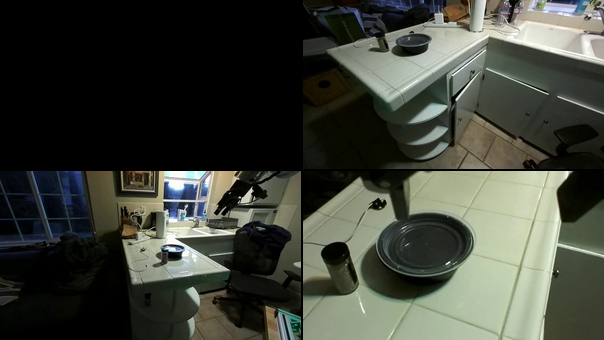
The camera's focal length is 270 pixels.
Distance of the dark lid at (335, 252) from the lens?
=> 0.41 metres
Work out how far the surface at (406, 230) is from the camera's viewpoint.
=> 0.51 metres
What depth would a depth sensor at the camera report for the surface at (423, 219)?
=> 0.52 metres
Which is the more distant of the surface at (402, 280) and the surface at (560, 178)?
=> the surface at (560, 178)
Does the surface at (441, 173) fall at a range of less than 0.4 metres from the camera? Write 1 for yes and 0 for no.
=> 0
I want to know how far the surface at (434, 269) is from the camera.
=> 0.43 metres
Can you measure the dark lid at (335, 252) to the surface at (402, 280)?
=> 0.12 metres
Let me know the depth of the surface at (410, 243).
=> 0.48 metres
